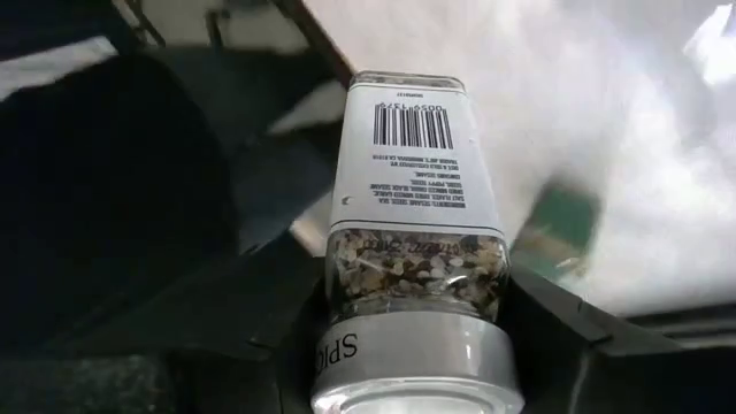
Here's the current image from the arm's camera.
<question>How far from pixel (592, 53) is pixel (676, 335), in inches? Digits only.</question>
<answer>8.7</answer>
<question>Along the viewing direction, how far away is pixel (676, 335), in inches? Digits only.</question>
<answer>11.1</answer>
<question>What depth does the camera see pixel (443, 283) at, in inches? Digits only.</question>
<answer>3.1</answer>
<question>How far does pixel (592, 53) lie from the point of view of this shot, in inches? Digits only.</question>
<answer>9.2</answer>
